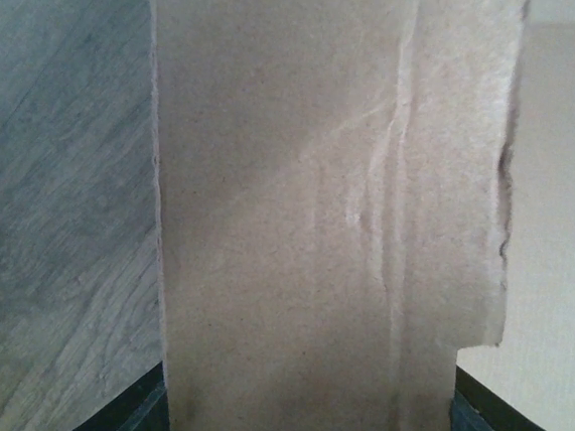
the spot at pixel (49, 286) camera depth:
292mm.
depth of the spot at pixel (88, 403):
288mm.
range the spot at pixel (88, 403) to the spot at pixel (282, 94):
308mm.
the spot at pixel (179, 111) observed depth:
69mm.
